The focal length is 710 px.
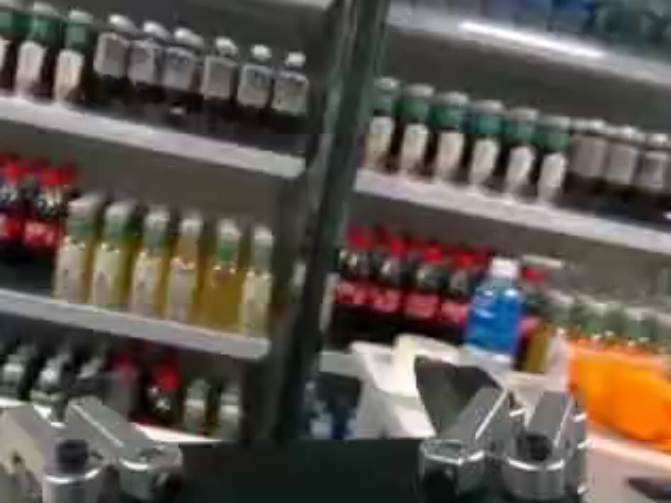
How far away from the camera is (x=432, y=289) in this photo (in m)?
1.435

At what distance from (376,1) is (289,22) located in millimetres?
319

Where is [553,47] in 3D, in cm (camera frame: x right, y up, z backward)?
(43.3, 41.0, -145.1)

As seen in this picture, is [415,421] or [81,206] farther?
[81,206]

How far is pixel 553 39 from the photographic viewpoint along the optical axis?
1473 mm

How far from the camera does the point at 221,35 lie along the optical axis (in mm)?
1576

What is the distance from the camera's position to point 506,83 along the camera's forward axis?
1596 millimetres

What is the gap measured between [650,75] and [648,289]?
0.591 m

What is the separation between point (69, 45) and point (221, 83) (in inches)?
12.00

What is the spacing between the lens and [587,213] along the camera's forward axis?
1505mm

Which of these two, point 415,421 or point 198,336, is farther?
point 198,336

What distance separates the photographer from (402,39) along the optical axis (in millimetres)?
1475

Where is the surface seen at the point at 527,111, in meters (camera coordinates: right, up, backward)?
(0.385, 0.284, -1.463)

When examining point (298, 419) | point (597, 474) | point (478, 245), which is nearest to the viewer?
point (597, 474)

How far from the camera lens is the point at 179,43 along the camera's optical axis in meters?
1.347

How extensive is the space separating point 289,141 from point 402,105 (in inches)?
9.28

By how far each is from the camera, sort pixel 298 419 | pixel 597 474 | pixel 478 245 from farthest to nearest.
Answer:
pixel 478 245 > pixel 298 419 > pixel 597 474

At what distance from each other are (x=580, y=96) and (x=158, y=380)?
3.622 ft

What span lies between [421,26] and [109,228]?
0.724 meters

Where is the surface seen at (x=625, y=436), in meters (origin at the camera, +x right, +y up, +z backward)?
(0.390, -0.250, -1.002)

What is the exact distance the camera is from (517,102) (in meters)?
1.620

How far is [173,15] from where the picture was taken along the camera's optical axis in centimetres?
153.8

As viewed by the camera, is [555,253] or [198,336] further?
[555,253]
